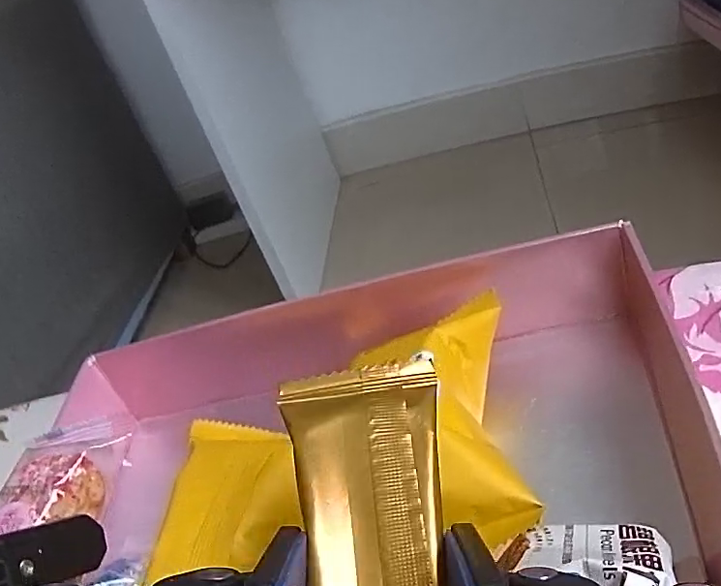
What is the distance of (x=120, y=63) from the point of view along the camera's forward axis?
1.063 meters

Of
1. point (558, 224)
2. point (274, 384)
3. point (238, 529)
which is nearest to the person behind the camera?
point (238, 529)

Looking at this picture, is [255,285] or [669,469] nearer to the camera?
[669,469]

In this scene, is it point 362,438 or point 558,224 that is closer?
point 362,438

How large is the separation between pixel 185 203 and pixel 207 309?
263mm

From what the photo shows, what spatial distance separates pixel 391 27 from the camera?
1.075 m

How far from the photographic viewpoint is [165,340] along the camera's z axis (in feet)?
1.043

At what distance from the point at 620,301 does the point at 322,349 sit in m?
0.127

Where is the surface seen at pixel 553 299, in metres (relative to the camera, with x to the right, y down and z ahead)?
(0.078, 0.002, 0.288)

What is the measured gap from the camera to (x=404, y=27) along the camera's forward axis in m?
1.074

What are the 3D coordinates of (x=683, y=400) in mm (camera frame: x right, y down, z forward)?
(101, 32, 209)

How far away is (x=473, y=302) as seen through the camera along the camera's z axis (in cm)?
27.6

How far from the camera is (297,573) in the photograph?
11.8 centimetres

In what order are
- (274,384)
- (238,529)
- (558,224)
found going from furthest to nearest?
(558,224), (274,384), (238,529)

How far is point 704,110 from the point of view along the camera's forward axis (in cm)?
104.8

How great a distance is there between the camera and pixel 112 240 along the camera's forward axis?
3.142ft

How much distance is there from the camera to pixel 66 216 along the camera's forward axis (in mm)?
863

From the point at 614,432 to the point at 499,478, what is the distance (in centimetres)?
7.1

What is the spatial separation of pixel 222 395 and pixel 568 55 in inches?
37.49

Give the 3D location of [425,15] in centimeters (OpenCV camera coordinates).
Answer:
(9.7, -43.2, 106.0)

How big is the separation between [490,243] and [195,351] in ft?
2.214

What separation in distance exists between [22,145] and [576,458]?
0.775 m

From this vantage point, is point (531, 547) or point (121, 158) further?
point (121, 158)
